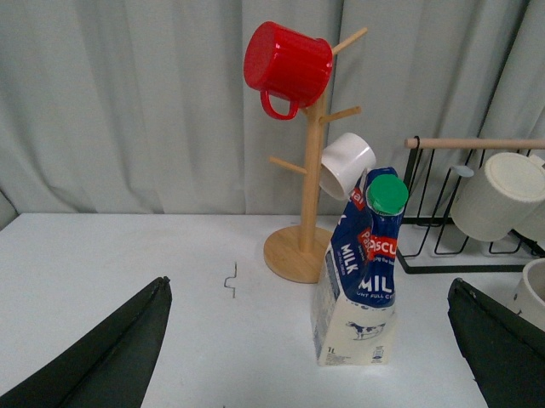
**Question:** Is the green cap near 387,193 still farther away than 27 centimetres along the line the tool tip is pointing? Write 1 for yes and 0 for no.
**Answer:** 0

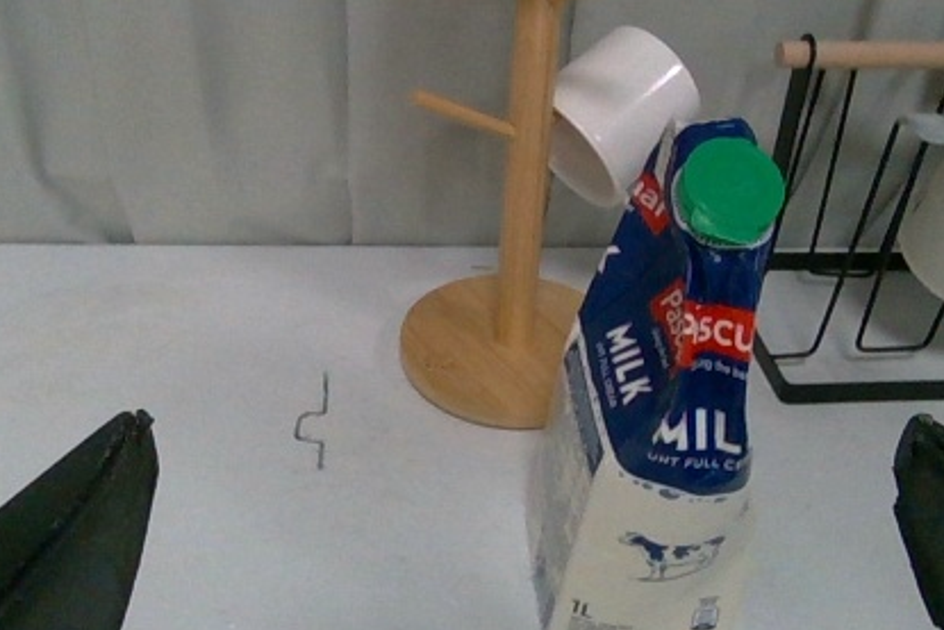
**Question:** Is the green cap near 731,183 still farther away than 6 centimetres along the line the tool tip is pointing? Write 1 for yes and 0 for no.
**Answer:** 1

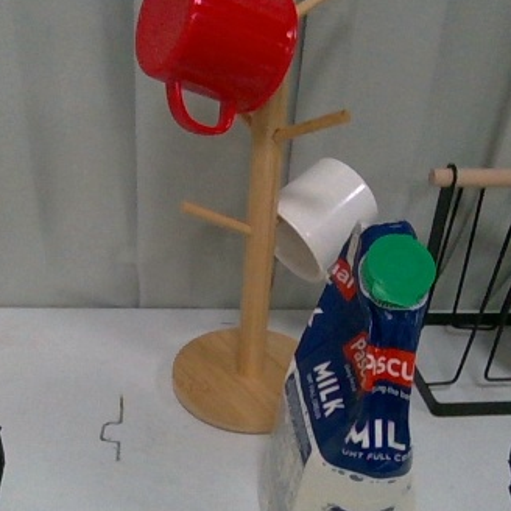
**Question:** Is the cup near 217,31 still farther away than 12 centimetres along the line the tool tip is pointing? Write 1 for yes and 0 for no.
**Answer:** 1

